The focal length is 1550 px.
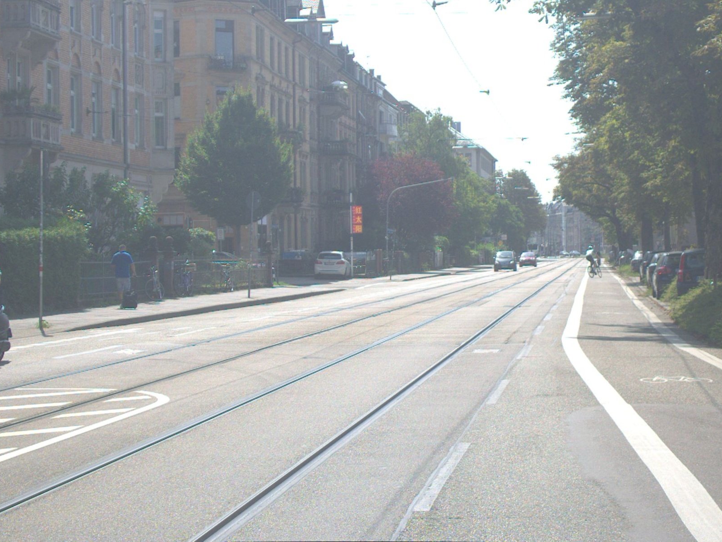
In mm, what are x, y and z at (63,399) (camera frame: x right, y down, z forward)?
(-3090, 1325, 16054)

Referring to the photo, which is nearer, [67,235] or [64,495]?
[64,495]

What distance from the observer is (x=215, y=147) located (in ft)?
235

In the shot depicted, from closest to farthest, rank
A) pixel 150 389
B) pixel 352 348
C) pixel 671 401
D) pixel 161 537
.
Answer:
pixel 161 537 → pixel 671 401 → pixel 150 389 → pixel 352 348

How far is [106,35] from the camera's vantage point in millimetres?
59827

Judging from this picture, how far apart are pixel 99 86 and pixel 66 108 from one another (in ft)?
24.4

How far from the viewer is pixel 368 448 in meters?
11.8

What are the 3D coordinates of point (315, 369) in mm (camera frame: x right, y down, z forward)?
(-590, 1256, 19972)

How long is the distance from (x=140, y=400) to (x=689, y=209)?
4249cm

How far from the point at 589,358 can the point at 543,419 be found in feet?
24.1

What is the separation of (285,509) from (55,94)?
46.7 meters

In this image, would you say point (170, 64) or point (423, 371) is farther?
point (170, 64)

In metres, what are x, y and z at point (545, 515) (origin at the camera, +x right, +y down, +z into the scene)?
(1.05, 1.38, 8.81)

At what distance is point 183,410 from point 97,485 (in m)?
4.76

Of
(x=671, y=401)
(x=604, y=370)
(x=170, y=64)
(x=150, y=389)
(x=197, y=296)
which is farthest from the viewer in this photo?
(x=170, y=64)

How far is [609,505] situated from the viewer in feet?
29.9

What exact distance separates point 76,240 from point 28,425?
24.7m

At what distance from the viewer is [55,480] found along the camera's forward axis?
10363mm

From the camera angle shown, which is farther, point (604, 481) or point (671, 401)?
point (671, 401)

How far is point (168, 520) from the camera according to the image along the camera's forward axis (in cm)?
873

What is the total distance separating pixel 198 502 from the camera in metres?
9.28

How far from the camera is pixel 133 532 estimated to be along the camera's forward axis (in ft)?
27.7

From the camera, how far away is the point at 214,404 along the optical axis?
15.3 metres
